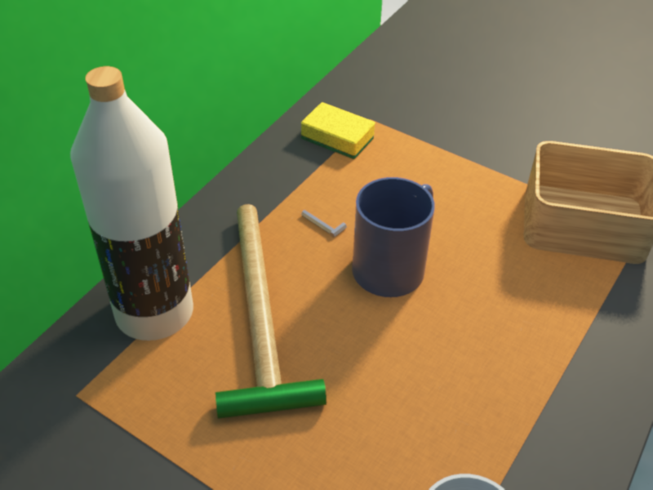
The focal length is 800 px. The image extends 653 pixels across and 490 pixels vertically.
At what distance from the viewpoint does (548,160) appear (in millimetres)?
1028

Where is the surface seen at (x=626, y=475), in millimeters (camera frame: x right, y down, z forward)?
(290, 223, 772)

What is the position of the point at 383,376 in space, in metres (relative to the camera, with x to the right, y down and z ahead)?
(0.060, 0.139, 0.847)

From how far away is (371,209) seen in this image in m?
0.93

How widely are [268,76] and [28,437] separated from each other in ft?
2.86

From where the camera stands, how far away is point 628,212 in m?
1.03

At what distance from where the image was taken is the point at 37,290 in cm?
114.8

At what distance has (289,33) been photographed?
1485 millimetres

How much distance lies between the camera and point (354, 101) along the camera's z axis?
3.911ft

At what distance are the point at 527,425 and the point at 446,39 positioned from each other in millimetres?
729

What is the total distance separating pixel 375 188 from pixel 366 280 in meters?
0.11

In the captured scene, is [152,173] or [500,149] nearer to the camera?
[152,173]

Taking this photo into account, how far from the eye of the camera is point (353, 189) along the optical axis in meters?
1.05

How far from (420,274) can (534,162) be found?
22.3cm

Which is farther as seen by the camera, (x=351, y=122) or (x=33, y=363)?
(x=351, y=122)

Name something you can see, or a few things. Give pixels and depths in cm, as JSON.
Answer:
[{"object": "hammer", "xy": [263, 340], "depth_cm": 84.5}, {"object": "mug", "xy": [389, 249], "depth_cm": 86.7}]

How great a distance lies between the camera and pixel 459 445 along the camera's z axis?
0.79m

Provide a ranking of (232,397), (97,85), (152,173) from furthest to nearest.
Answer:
(232,397), (152,173), (97,85)
